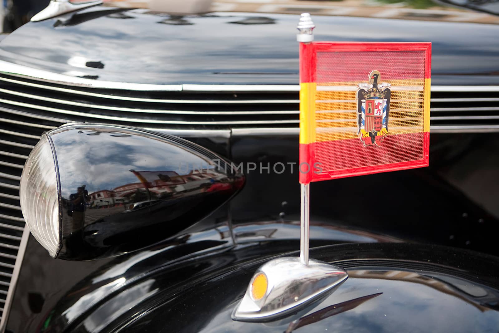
* **sensor-to-glass lens near (41, 195) distance:** 40 inches
* **camera range to the red and yellow flag near (363, 108):** 40 inches
* **the spot at pixel (171, 222) depth beyond the flagpole near (304, 184):** 6 inches
* **the spot at pixel (225, 89) distance from viewpoint:** 48 inches
* **distance from camera to the spot at pixel (211, 72):** 48 inches
* **the spot at pixel (120, 96) z distance from camera:** 48 inches
